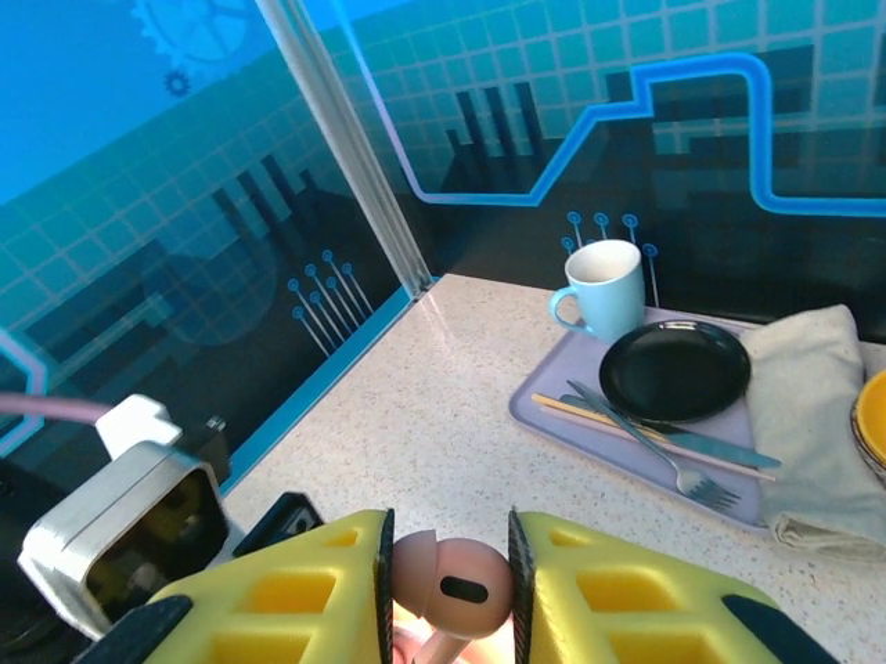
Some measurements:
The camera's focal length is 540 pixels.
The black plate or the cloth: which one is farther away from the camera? The black plate
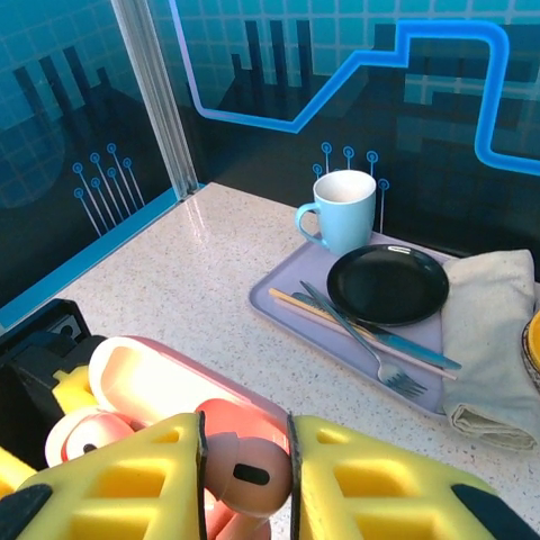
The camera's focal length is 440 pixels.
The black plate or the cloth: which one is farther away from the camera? The black plate
